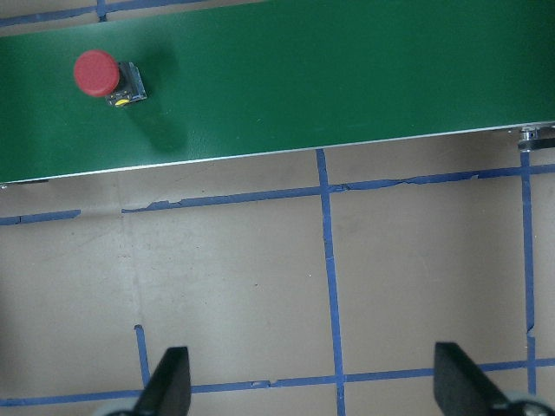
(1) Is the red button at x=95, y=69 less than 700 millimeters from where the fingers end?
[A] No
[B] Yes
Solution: [B] Yes
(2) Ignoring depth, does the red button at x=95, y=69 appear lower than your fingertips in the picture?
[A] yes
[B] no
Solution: [B] no
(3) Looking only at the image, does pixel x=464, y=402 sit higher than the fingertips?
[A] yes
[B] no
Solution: [B] no
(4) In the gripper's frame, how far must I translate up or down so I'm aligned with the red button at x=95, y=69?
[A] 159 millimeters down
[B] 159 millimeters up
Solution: [B] 159 millimeters up
